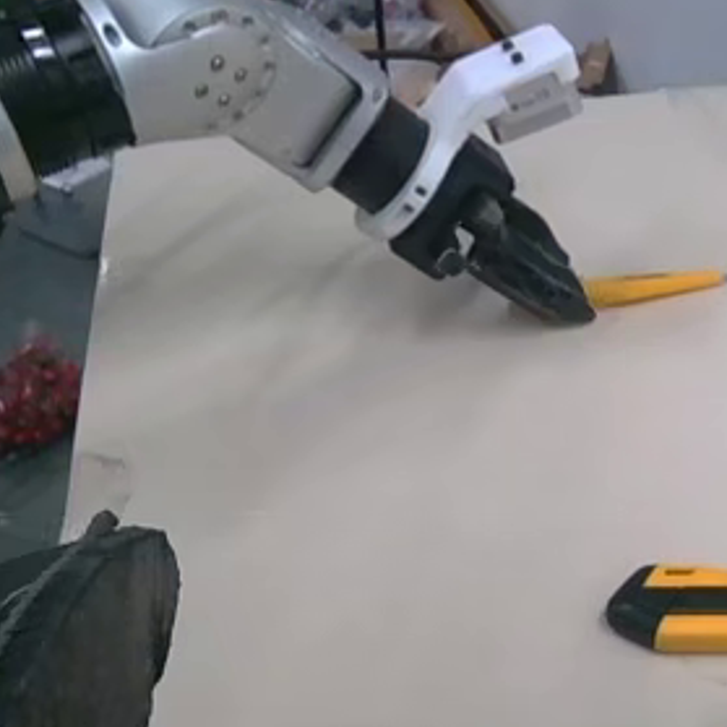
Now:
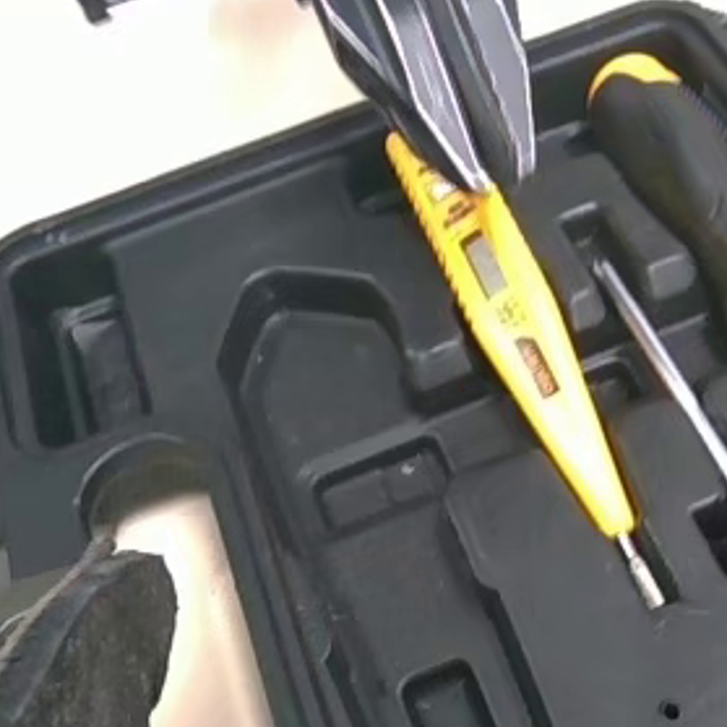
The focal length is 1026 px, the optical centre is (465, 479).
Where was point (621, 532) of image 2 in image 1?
out of view
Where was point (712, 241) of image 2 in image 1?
out of view
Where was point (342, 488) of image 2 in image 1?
out of view
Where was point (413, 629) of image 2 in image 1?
out of view
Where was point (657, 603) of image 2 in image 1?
out of view
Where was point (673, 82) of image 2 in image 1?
out of view
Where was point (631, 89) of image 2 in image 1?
out of view
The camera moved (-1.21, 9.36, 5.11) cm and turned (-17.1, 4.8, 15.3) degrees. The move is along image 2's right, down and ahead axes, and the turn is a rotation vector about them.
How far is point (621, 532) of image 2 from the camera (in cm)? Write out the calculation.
Match in image 1: out of view, so can't triangulate
Depth ≈ 19.5 cm
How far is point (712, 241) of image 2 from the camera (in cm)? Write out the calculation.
Match in image 1: out of view, so can't triangulate
Depth ≈ 22.1 cm
